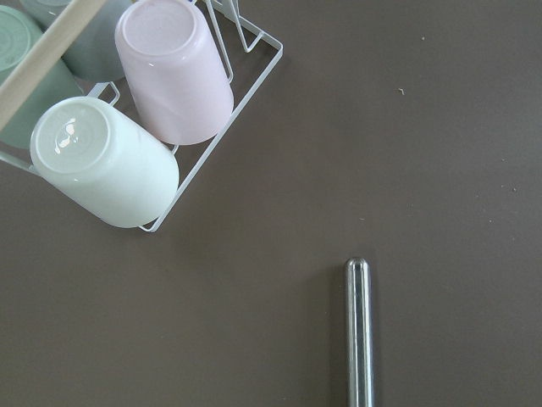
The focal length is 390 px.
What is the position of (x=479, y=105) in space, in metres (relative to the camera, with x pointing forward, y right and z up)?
(0.406, 0.215, 0.103)

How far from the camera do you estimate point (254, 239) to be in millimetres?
386

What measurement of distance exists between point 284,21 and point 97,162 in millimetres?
280

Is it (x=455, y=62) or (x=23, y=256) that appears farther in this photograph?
(x=455, y=62)

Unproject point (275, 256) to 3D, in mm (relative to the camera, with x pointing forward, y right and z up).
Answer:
(384, 4, -49)

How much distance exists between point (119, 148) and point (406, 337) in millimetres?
305

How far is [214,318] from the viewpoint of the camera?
1.233ft

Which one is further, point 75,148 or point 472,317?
point 472,317

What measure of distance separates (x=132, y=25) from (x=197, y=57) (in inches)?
1.68

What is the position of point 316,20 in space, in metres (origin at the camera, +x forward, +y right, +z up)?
(0.418, 0.048, 0.196)

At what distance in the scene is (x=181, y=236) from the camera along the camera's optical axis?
15.20 inches

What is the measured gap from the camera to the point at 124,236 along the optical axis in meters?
0.385

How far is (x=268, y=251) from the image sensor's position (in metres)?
0.385

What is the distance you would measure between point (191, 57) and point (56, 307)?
27.9 centimetres

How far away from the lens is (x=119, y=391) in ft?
1.201

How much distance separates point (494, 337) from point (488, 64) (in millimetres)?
276

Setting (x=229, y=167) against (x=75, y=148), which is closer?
(x=75, y=148)

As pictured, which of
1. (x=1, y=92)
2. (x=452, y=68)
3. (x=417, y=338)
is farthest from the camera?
(x=452, y=68)

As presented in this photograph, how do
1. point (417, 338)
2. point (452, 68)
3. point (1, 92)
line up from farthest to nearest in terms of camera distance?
point (452, 68)
point (417, 338)
point (1, 92)

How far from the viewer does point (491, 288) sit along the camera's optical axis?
38.1cm

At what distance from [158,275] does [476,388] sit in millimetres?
319

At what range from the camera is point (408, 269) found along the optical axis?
1.258ft

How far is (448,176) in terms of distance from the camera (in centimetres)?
39.6
